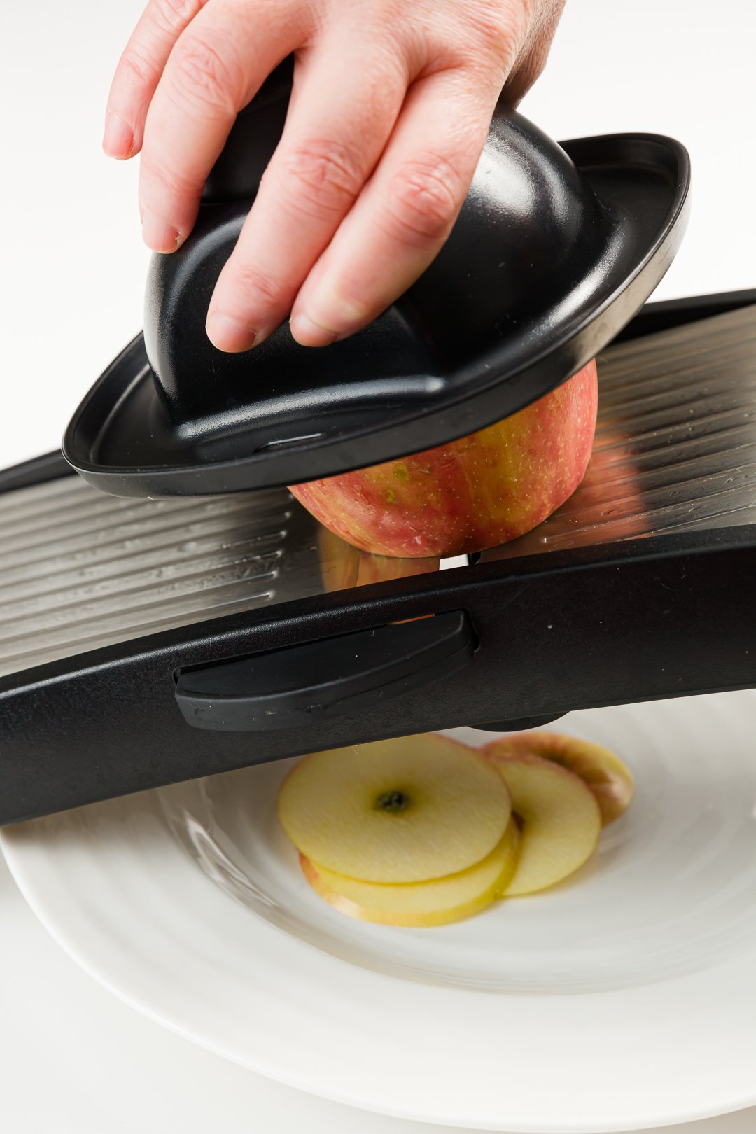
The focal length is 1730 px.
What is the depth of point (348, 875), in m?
0.481
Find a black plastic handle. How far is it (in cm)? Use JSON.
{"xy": [325, 675], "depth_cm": 42.9}
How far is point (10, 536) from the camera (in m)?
0.542
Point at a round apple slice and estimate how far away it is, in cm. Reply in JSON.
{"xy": [395, 808], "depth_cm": 50.4}
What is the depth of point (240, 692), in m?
0.433
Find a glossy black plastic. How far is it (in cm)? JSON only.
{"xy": [417, 354], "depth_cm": 40.3}
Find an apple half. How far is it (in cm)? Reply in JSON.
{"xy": [467, 482], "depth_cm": 44.5}
